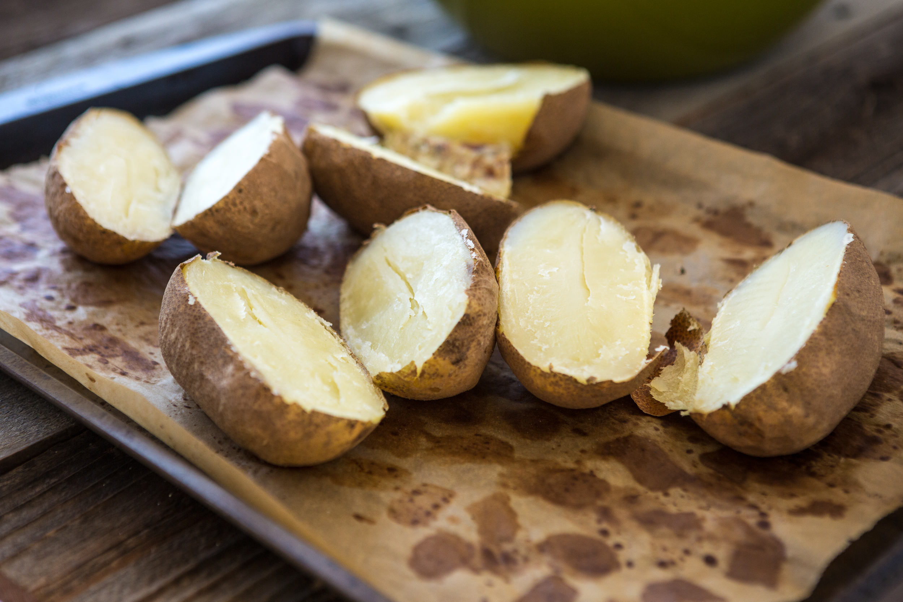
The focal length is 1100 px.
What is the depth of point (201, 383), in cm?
32.8
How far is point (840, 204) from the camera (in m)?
0.433
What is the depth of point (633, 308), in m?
0.352
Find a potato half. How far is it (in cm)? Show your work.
Position in the image: (785, 347)
Endpoints: (709, 432), (868, 254)
Span in the image = sqrt((868 - 709)**2 + (432 - 254)**2) = 239 px
Actual span ~ 7.3 cm
Depth = focal length * actual span / span in the image = 1100 * 7.3 / 239 = 33.6 cm
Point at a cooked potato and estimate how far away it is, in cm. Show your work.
Position in the image: (486, 107)
Endpoints: (358, 99), (585, 112)
Span in the image = sqrt((585 - 358)**2 + (112 - 99)**2) = 227 px
Actual span ~ 10.0 cm
Depth = focal length * actual span / span in the image = 1100 * 10.0 / 227 = 48.5 cm
